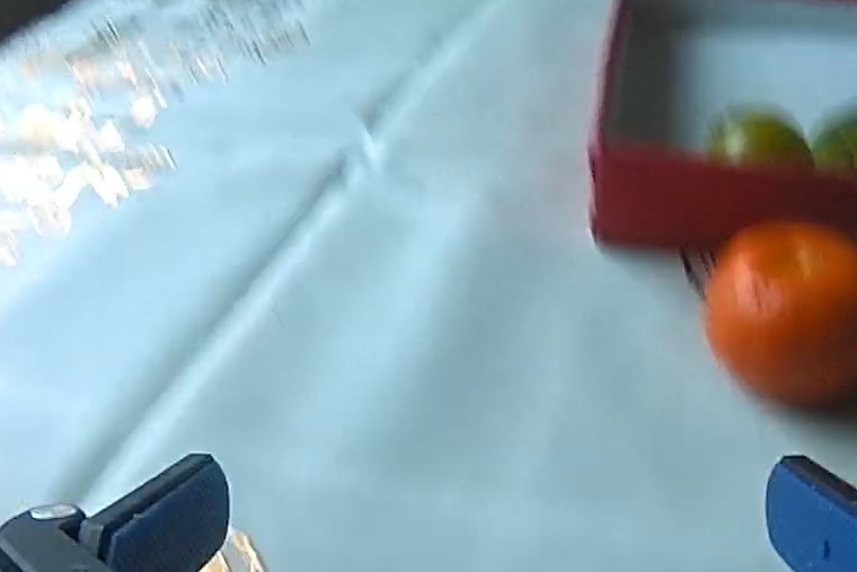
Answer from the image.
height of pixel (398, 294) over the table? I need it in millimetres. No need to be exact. Its height is 0mm.
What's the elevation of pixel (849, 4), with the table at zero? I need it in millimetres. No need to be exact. It's 19mm up.
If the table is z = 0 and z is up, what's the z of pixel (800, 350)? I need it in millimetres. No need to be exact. It's 18mm up.
